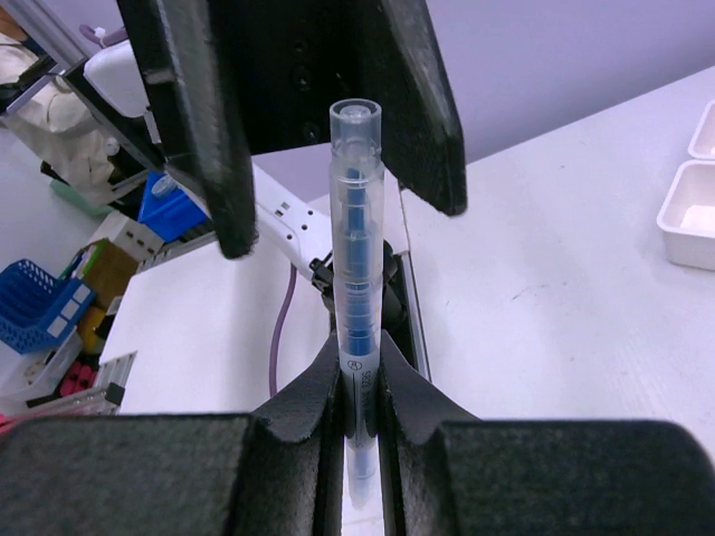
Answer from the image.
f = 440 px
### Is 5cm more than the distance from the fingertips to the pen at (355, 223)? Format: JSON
{"value": false}

